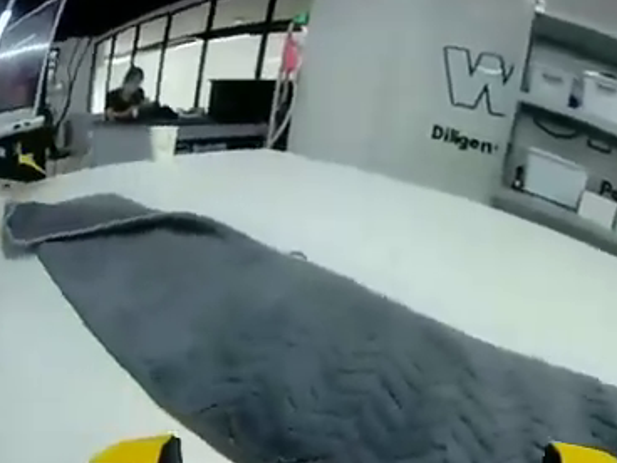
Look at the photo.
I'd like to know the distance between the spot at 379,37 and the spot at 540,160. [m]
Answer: 1.53 m
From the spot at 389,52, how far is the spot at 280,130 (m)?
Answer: 1.06 m
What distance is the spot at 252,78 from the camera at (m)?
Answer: 3.85 m
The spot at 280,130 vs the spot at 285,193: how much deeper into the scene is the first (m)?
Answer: 2.21 m
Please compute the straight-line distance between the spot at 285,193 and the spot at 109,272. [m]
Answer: 0.39 m
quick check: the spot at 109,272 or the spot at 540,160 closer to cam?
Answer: the spot at 109,272
